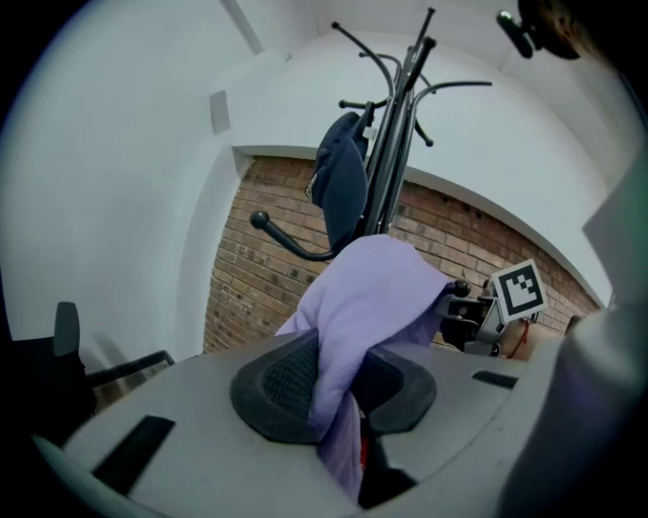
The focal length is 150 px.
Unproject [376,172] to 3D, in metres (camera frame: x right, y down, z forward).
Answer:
(0.070, -0.119, 0.192)

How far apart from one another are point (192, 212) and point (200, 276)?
34.5 cm

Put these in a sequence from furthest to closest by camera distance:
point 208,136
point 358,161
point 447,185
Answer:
point 208,136, point 447,185, point 358,161

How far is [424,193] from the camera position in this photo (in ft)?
1.837

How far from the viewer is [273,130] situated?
0.555 m

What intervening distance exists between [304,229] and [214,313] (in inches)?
28.13

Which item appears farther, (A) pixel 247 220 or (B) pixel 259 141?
(A) pixel 247 220

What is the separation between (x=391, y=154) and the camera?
188 millimetres

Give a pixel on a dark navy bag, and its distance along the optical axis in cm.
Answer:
[342, 178], 17.3 cm

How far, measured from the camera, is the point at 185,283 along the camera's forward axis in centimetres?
62.3

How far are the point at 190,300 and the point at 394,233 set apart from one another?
1.077 metres

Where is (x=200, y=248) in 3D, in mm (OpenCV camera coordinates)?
(-647, -45, 663)

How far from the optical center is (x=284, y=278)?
0.659 metres

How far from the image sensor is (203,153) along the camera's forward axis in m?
0.568

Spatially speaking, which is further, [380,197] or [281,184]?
[281,184]

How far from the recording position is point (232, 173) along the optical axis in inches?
27.20

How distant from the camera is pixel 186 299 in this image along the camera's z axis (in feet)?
2.099

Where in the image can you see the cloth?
(348, 333)

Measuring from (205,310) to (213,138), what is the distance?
3.226ft
